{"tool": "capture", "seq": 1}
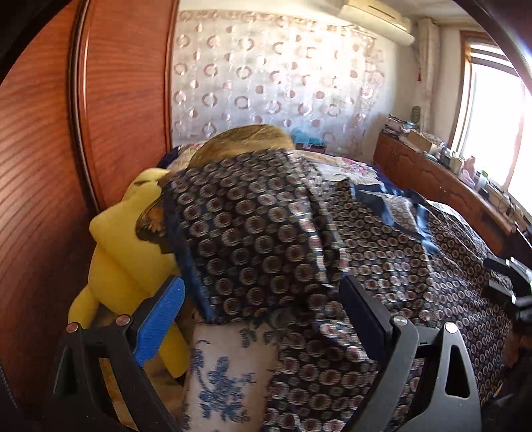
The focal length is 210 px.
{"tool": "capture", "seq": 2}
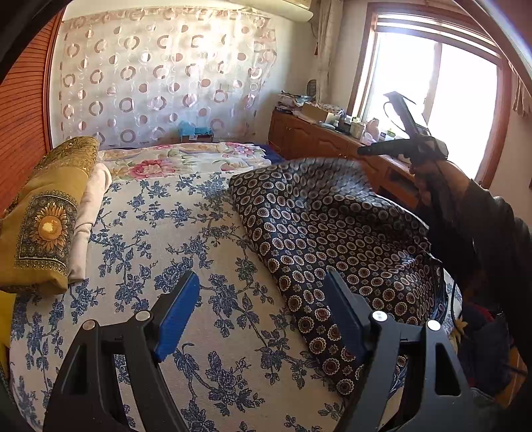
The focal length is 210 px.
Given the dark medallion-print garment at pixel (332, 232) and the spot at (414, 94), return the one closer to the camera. dark medallion-print garment at pixel (332, 232)
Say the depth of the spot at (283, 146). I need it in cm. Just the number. 206.8
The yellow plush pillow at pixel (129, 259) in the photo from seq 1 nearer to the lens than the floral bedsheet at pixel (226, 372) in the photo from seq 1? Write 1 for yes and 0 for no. 0
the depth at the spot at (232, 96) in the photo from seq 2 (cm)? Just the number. 177.4
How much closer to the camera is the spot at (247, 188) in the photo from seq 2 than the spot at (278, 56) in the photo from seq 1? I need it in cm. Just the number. 114.1
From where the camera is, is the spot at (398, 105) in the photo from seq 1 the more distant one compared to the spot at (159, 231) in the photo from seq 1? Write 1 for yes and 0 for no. 1
